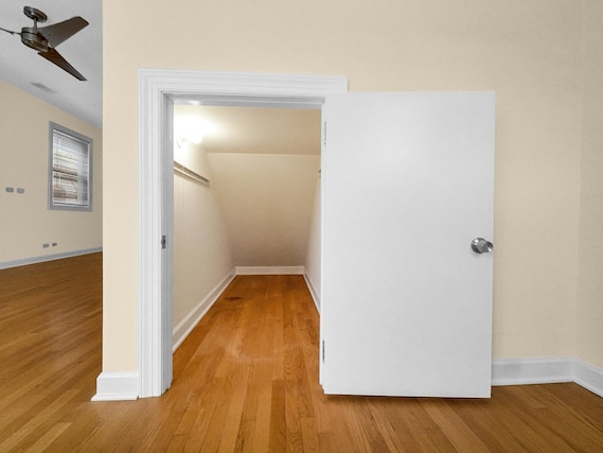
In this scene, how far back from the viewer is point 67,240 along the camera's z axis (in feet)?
22.0

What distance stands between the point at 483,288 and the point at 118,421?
1957 mm

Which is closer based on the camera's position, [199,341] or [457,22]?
[457,22]

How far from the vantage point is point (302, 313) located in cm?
321

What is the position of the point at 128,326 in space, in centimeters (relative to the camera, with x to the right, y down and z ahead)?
(-93, 54, 164)

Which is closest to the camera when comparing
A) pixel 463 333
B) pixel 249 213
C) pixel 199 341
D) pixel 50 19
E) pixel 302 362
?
pixel 463 333

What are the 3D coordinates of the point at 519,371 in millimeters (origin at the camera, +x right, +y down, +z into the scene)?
(1306, 866, 1696)

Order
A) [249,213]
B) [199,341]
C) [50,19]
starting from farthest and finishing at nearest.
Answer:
[249,213] → [50,19] → [199,341]

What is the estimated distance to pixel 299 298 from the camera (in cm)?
382

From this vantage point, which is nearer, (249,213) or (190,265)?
(190,265)

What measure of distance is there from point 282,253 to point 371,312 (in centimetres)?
363

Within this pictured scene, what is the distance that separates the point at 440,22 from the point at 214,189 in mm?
3101

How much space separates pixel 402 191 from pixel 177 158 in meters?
1.84

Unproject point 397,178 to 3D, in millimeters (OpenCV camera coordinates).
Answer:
(522, -256, 1557)

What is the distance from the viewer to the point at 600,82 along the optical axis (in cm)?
160

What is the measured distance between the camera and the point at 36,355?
2.17 meters

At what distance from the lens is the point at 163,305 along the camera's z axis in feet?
5.47

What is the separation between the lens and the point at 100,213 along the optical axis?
26.6 feet

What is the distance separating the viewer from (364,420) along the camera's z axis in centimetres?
143

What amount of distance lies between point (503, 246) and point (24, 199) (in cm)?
736

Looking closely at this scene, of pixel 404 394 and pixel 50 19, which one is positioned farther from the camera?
pixel 50 19

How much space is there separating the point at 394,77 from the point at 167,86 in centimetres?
126

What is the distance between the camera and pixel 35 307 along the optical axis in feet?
10.7
